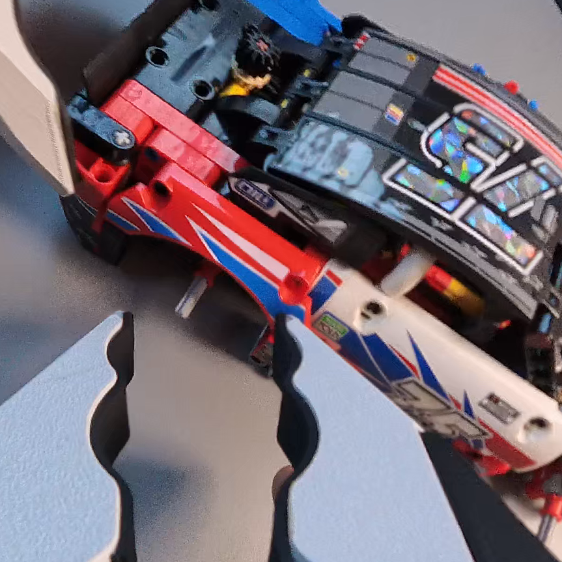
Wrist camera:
<question>Point column 42, row 88 vs point column 66, row 74, which is nearer the lens? Tell me briefly.</question>
<answer>Closer: point column 42, row 88</answer>
<question>Point column 406, row 361 vs point column 541, row 534, which is nearer the lens? Tell me briefly.</question>
<answer>Closer: point column 406, row 361</answer>
<question>How far does the camera sit from point column 234, row 465? Tell me briefly.</question>
<answer>Close to 17.0 cm.</answer>
<question>Give me the depth of point column 322, row 251. Tell me briefly.</question>
<answer>Its depth is about 16.0 cm.</answer>
<question>Q: distance between point column 406, row 361 and point column 42, row 88? Tell me briefly.</question>
<answer>It comes to 12.8 cm.</answer>
<question>How far does point column 224, row 251 lie from the point of view of this shot? Tell me briefly.</question>
<answer>The camera is 15.5 cm from point column 224, row 251.</answer>
